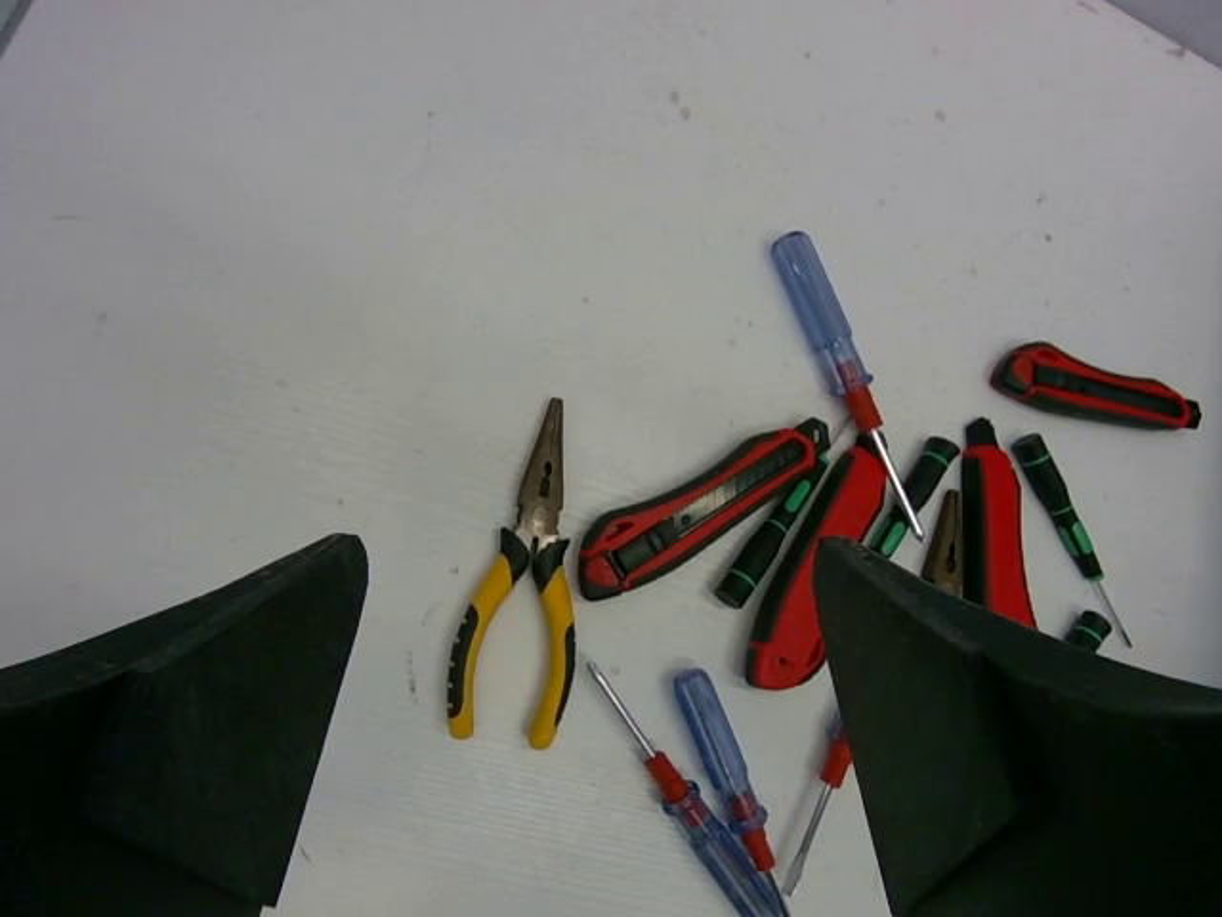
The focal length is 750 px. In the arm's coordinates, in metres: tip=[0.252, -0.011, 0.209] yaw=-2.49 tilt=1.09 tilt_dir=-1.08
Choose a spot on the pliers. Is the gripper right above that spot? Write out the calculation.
Pliers: pixel (537, 545)
Going straight down, the gripper lands at: (477, 583)
Error right in the image: about 0.027 m
Error up in the image: about 0.019 m
Image right, in the arm's axes = (cos(yaw), sin(yaw)) = (cos(-2.49), sin(-2.49)) = (-0.795, -0.606)
Image up, in the arm's axes = (-sin(yaw), cos(yaw)) = (0.606, -0.795)
Move = error right * image right + error up * image up = 0.027 * (-0.795, -0.606) + 0.019 * (0.606, -0.795) = (-0.010, -0.031) m
New position = tip + move = (0.252, -0.011) + (-0.010, -0.031) = (0.242, -0.042) m
Distance to move = sqrt((-0.010)^2 + (-0.031)^2) = 0.033 m
Lined up (within 0.02 m)? 0.033 >= 0.02, so no
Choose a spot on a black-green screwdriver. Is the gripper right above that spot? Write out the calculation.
Black-green screwdriver: pixel (1033, 453)
Going straight down, the gripper lands at: (477, 583)
Error right in the image: about 0.324 m
Error up in the image: about 0.076 m
Image right, in the arm's axes = (cos(yaw), sin(yaw)) = (cos(-2.49), sin(-2.49)) = (-0.795, -0.606)
Image up, in the arm's axes = (-sin(yaw), cos(yaw)) = (0.606, -0.795)
Move = error right * image right + error up * image up = 0.324 * (-0.795, -0.606) + 0.076 * (0.606, -0.795) = (-0.212, -0.257) m
New position = tip + move = (0.252, -0.011) + (-0.212, -0.257) = (0.040, -0.268) m
Distance to move = sqrt((-0.212)^2 + (-0.257)^2) = 0.333 m
Lined up (within 0.02 m)? 0.333 >= 0.02, so no
